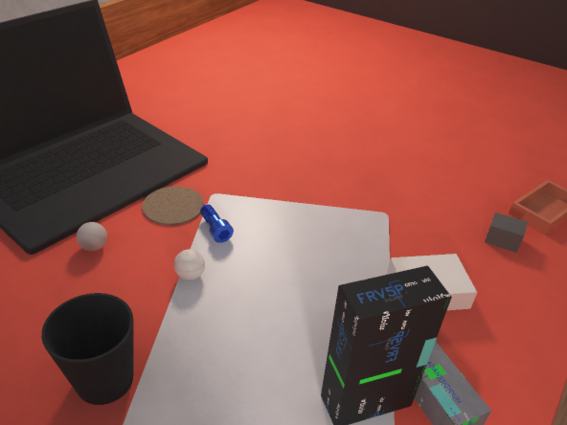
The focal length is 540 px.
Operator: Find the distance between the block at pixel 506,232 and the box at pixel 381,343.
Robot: 15.0 in.
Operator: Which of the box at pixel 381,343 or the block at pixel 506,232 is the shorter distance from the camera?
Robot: The box.
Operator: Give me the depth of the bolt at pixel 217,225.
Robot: 29.2 in.
